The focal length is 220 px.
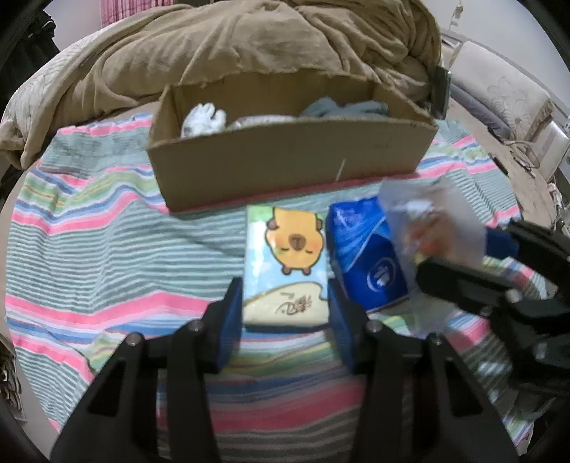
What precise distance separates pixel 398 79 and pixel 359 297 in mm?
555

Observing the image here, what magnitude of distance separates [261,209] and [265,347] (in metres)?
0.074

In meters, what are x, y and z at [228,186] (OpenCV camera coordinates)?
(-0.040, -0.032, 0.153)

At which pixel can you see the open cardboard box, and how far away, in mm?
(291,161), 151 mm

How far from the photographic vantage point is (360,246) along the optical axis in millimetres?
126

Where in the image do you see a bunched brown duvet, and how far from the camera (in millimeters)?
(267, 46), 310 millimeters

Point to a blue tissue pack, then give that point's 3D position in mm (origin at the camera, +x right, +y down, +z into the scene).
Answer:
(367, 255), at (51, 15, 125)

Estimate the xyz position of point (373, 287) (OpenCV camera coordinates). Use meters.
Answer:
(0.054, 0.034, 0.121)

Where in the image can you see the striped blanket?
(105, 250)

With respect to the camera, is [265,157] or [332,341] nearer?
[332,341]

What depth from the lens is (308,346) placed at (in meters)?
0.103

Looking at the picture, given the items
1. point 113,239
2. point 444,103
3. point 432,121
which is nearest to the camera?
point 113,239

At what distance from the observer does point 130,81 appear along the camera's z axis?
277 millimetres

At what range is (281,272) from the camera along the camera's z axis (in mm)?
106

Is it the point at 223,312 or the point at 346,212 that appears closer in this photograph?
the point at 223,312

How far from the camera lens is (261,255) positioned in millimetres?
107

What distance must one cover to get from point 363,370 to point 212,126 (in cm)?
19.6

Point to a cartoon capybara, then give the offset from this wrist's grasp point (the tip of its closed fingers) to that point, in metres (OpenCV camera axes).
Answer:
[287,267], offset (0.002, -0.017, -0.023)

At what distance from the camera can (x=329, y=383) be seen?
0.260 feet

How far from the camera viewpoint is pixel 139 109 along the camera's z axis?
319 millimetres

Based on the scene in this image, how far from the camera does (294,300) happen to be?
0.334 ft

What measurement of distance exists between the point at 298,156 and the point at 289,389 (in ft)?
0.466
